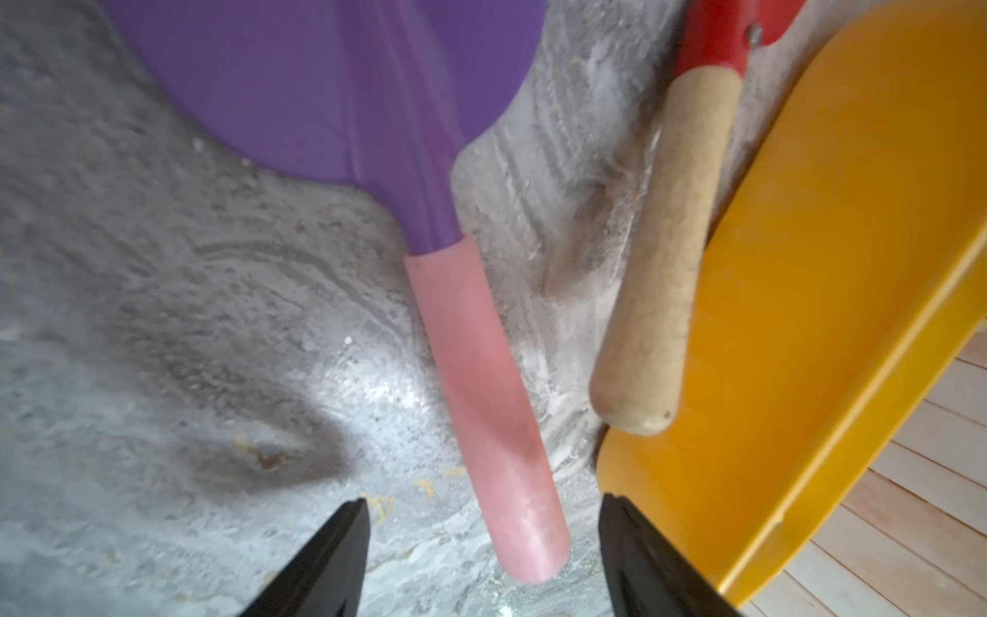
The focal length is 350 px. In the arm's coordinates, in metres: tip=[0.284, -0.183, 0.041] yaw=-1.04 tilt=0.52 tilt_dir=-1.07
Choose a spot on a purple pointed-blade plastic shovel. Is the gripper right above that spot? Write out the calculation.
Purple pointed-blade plastic shovel: pixel (344, 91)
Going straight down, the gripper lands at: (484, 511)
Error right in the image: about -0.016 m
Error up in the image: about 0.094 m
Image right, in the arm's axes = (cos(yaw), sin(yaw)) = (cos(-1.04), sin(-1.04)) = (0.506, -0.862)
Image up, in the arm's axes = (-sin(yaw), cos(yaw)) = (0.862, 0.506)
Move = error right * image right + error up * image up = -0.016 * (0.506, -0.862) + 0.094 * (0.862, 0.506) = (0.073, 0.061) m
New position = tip + move = (0.284, -0.183) + (0.073, 0.061) = (0.357, -0.122) m
Distance to move = sqrt(0.073^2 + 0.061^2) = 0.095 m
Lined up (within 0.02 m)? 0.095 >= 0.02, so no
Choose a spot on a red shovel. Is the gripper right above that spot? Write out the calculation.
Red shovel: pixel (635, 386)
Going straight down, the gripper lands at: (484, 511)
Error right in the image: about 0.036 m
Error up in the image: about 0.035 m
Image right, in the arm's axes = (cos(yaw), sin(yaw)) = (cos(-1.04), sin(-1.04)) = (0.506, -0.862)
Image up, in the arm's axes = (-sin(yaw), cos(yaw)) = (0.862, 0.506)
Move = error right * image right + error up * image up = 0.036 * (0.506, -0.862) + 0.035 * (0.862, 0.506) = (0.048, -0.013) m
New position = tip + move = (0.284, -0.183) + (0.048, -0.013) = (0.332, -0.196) m
Distance to move = sqrt(0.048^2 + (-0.013)^2) = 0.050 m
Lined up (within 0.02 m)? 0.050 >= 0.02, so no
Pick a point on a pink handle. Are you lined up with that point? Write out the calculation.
Pink handle: pixel (488, 403)
Going straight down, the gripper lands at: (484, 511)
Error right in the image: about 0.003 m
Error up in the image: about 0.032 m
Image right, in the arm's axes = (cos(yaw), sin(yaw)) = (cos(-1.04), sin(-1.04)) = (0.506, -0.862)
Image up, in the arm's axes = (-sin(yaw), cos(yaw)) = (0.862, 0.506)
Move = error right * image right + error up * image up = 0.003 * (0.506, -0.862) + 0.032 * (0.862, 0.506) = (0.029, 0.014) m
New position = tip + move = (0.284, -0.183) + (0.029, 0.014) = (0.313, -0.169) m
Distance to move = sqrt(0.029^2 + 0.014^2) = 0.032 m
Lined up (within 0.02 m)? 0.032 >= 0.02, so no
